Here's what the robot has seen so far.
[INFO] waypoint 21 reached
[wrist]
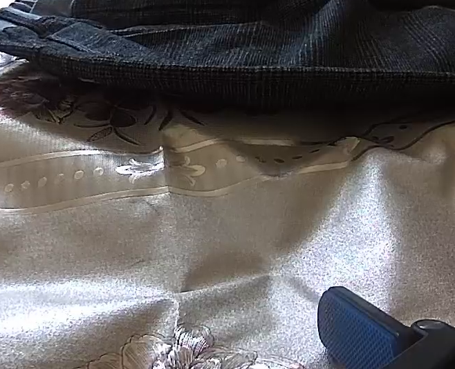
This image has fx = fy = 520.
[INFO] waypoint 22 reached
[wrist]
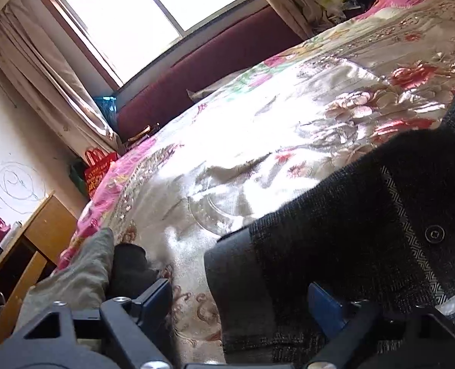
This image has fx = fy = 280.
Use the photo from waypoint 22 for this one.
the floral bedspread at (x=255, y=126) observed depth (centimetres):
53
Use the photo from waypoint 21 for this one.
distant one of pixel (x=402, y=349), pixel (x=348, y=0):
pixel (x=348, y=0)
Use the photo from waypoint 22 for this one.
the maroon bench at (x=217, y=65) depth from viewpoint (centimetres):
205
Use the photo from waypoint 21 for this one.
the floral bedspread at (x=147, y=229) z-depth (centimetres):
23
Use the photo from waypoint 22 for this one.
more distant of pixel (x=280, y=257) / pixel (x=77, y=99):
pixel (x=77, y=99)
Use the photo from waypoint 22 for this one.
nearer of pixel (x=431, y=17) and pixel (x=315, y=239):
pixel (x=315, y=239)
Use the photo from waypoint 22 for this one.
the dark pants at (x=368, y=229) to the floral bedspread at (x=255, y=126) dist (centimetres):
40
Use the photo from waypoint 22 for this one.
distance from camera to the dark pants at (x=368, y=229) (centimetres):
16
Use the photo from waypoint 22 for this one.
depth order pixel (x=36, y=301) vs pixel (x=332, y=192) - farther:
pixel (x=36, y=301)
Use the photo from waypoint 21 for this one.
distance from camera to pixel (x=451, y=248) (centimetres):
20
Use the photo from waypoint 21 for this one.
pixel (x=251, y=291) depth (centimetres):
20
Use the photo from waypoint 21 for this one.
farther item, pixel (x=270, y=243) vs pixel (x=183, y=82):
pixel (x=183, y=82)
